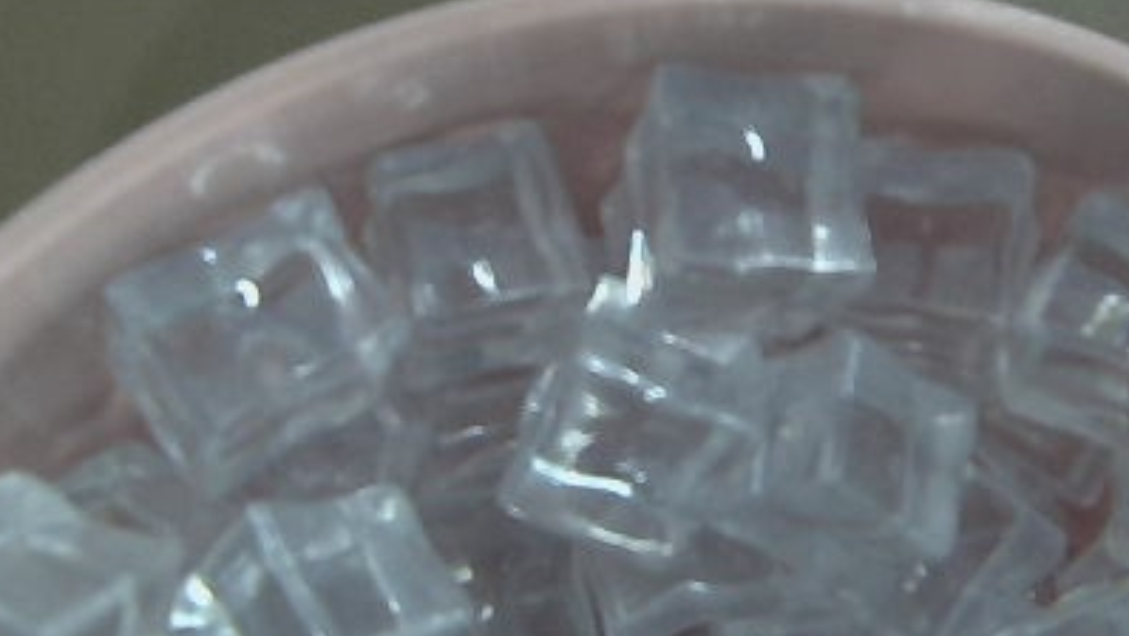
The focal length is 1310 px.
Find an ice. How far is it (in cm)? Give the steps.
Pixel: (256, 336)
Edges: (138, 405), (368, 269)
Size in pixels = √((368 - 138)² + (405 - 269)²) = 267 px
Physical size ≈ 2.7 cm
Distance from the camera = focal length × physical size / size in pixels = 1310 × 2.7 / 267 = 13.2 cm
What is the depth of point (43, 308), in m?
0.118
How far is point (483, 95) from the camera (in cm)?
12.8
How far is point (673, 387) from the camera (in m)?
0.147
